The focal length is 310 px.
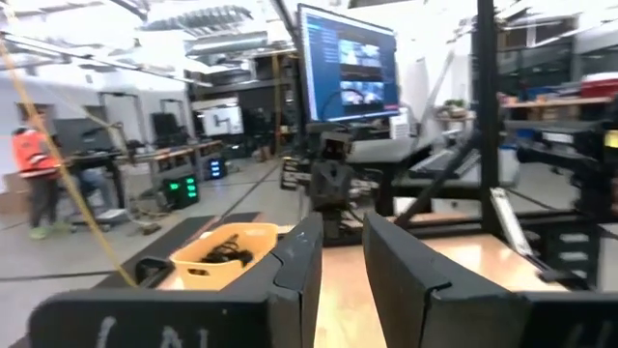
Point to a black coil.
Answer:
(228, 254)

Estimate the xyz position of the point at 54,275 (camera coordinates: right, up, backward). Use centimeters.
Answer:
(-225.1, -86.9, -270.9)

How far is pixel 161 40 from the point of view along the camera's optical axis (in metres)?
5.303

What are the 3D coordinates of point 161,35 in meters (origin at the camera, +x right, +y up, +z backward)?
(-2.504, 2.365, -5.186)

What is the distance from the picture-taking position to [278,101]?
6088mm

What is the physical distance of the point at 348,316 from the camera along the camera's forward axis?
468 mm

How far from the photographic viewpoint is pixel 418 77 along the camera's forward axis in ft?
15.758

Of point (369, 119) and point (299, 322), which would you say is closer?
point (299, 322)

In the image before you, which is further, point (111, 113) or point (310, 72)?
point (111, 113)

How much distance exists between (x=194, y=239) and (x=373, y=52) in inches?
104.22

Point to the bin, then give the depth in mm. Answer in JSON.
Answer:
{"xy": [208, 275], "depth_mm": 530}

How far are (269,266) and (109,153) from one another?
4.636m

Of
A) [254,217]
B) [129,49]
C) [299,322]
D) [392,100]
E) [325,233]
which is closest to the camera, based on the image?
[299,322]

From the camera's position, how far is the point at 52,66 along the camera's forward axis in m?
4.466

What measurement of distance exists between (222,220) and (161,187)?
4.589 feet

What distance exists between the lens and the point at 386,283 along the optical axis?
3.09 inches

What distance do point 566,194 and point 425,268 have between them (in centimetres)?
421.0

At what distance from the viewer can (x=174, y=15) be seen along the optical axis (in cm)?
431.4

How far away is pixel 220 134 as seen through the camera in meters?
5.883
